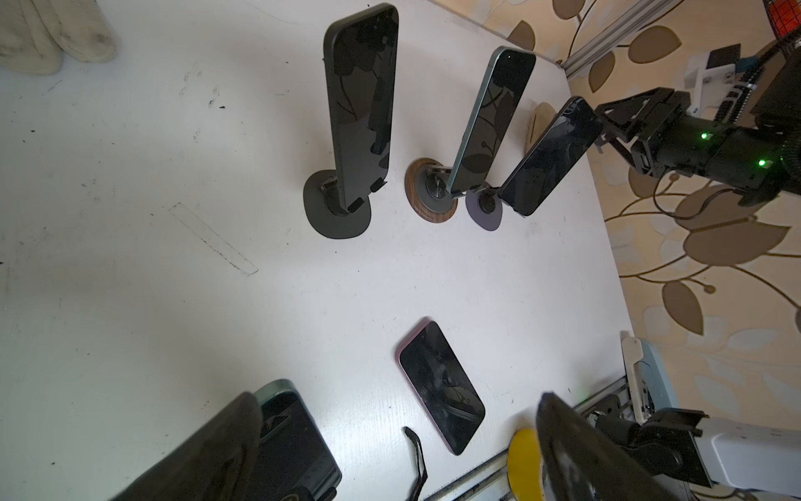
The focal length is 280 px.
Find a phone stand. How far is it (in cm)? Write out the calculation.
Position in the image: (432, 202)
Opposite edges: (424, 158), (436, 222)
Apparent size = sqrt((436 - 424)^2 + (222 - 158)^2) = 65 px
Physical size ≈ 9.2 cm
Depth = focal length * physical size / apparent size = 280 * 9.2 / 65 = 39.6 cm
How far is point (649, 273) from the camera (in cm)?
63.9
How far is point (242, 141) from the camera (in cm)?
29.6
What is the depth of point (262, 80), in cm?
32.1
